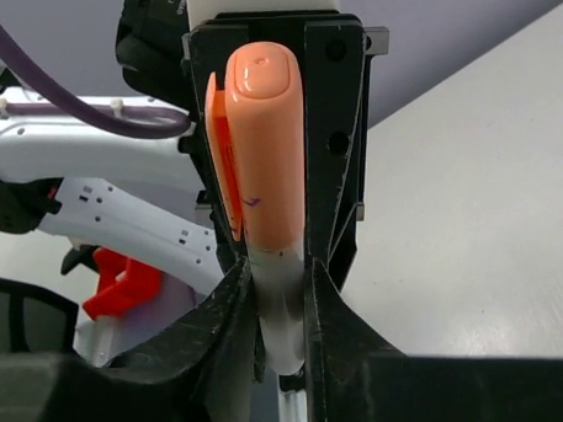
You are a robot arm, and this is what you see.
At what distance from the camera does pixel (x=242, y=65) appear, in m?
0.088 metres
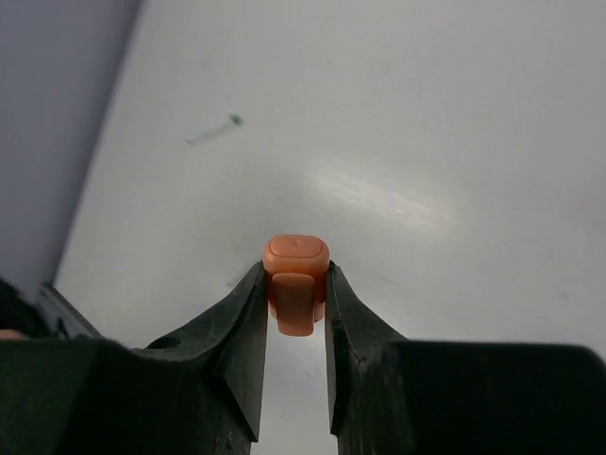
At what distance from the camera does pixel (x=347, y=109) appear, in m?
0.472 metres
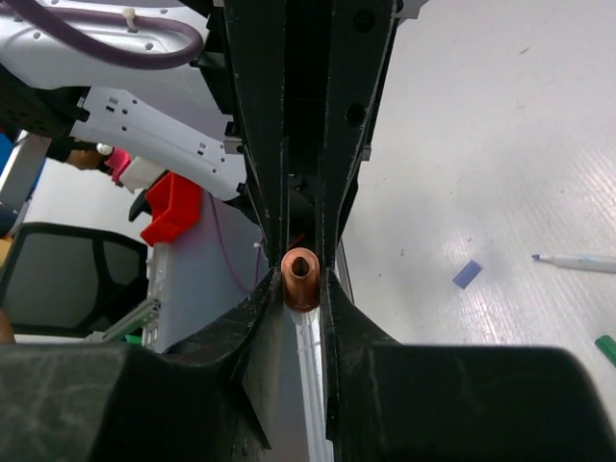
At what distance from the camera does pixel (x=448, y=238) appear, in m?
0.434 metres
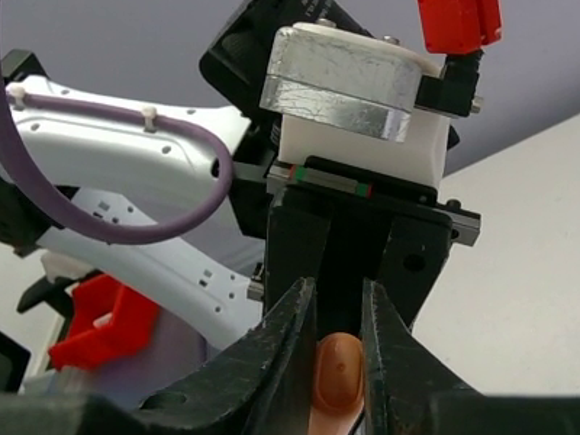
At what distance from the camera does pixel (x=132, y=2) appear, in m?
0.658 metres
